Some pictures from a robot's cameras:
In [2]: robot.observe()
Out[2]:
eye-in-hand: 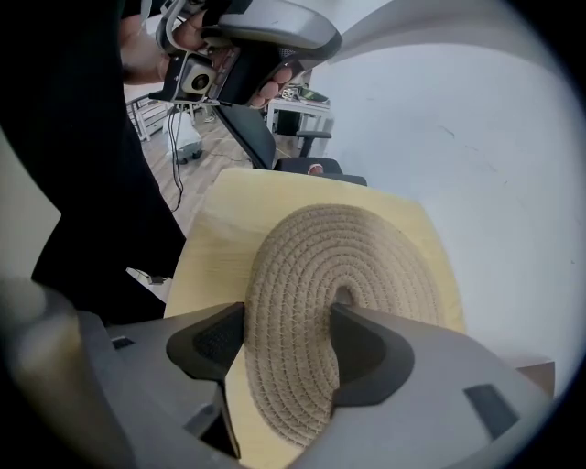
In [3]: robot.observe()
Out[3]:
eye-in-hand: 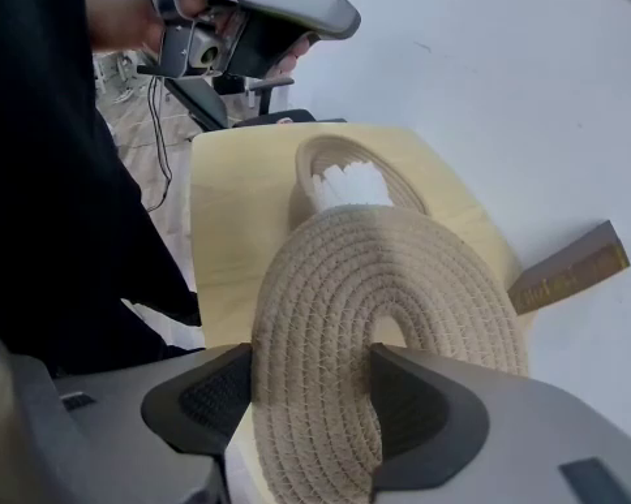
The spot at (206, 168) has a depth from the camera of 0.302 meters.
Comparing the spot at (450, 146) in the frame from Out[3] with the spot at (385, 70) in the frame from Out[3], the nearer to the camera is the spot at (450, 146) in the frame from Out[3].
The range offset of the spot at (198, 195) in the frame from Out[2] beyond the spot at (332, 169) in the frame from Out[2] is 0.243 meters.
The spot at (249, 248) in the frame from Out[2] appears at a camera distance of 0.201 meters.
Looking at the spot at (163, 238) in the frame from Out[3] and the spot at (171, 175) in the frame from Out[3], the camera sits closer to the spot at (163, 238) in the frame from Out[3].
